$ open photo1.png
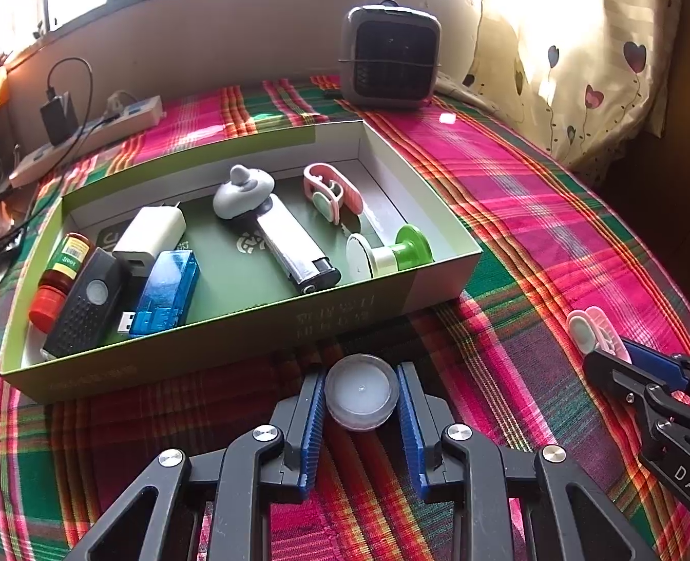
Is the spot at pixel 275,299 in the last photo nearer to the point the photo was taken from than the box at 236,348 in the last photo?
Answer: No
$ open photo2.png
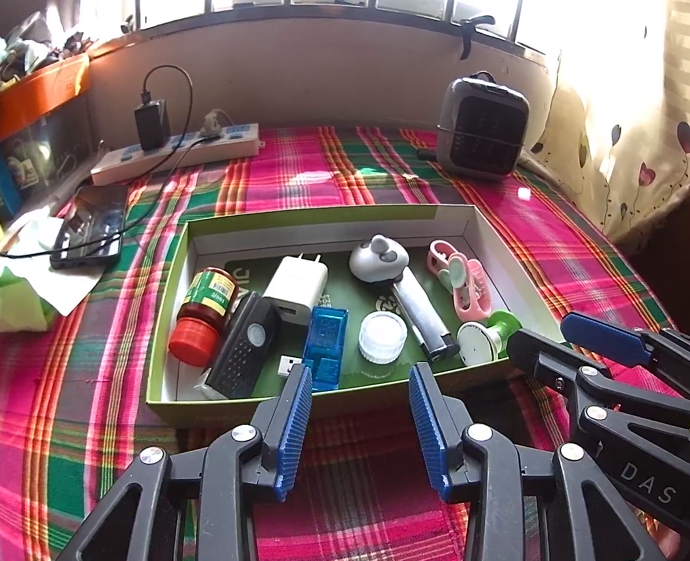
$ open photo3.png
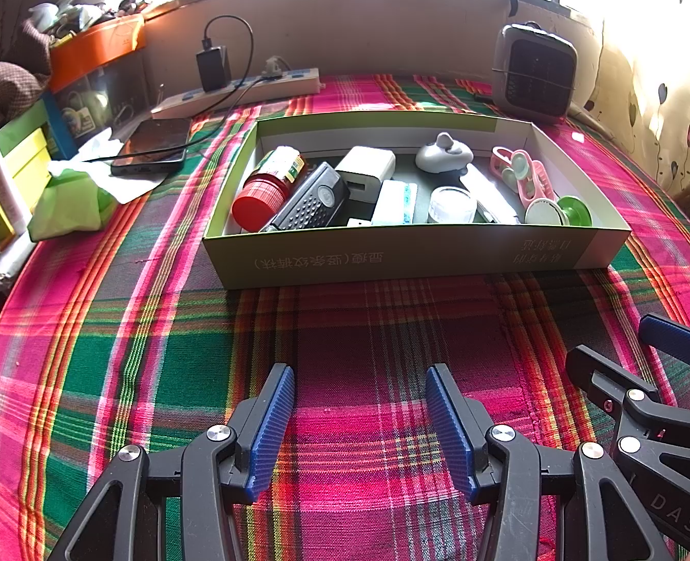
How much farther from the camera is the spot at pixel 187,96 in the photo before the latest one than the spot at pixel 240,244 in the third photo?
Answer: 302 millimeters
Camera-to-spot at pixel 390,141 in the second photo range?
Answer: About 456 millimeters
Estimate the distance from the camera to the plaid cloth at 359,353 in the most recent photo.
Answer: About 131 millimeters
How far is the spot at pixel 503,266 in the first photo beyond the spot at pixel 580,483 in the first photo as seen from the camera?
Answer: About 131 millimeters
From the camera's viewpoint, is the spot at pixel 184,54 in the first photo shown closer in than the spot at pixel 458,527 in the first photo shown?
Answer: No
